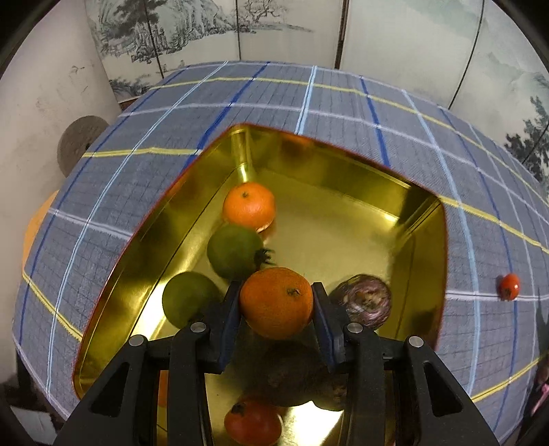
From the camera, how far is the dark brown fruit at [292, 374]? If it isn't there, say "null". around 3.7 inches
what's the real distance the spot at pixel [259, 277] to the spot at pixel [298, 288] around 0.8 inches
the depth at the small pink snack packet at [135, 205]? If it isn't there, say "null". null
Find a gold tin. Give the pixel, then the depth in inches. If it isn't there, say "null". [425, 247], 5.1 inches
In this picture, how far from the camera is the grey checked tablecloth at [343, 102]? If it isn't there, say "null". around 10.8 inches
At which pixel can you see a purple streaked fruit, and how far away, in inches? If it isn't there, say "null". [365, 300], 4.5 inches
